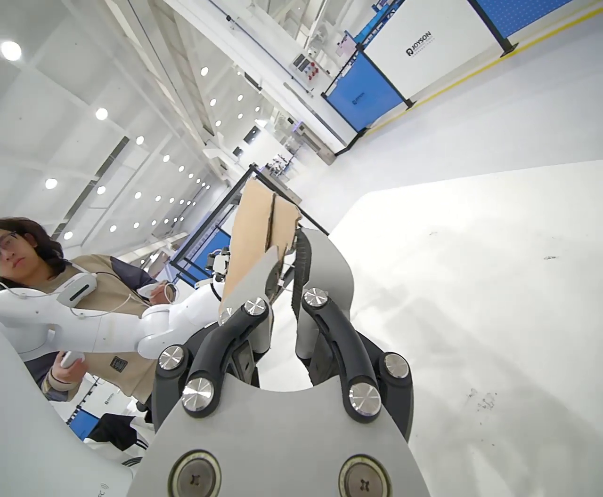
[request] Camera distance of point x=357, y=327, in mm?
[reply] Somewhere near 401 mm.
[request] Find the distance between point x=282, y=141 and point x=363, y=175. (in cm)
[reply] Around 348.8 cm, point to point.
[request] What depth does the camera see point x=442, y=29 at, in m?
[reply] Point x=442, y=29 sits about 2.140 m away.
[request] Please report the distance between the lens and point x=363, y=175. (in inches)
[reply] The camera is 114.9 in from point x=363, y=175.
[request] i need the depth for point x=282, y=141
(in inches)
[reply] Point x=282, y=141 sits about 225.4 in away.
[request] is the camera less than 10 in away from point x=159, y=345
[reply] No.
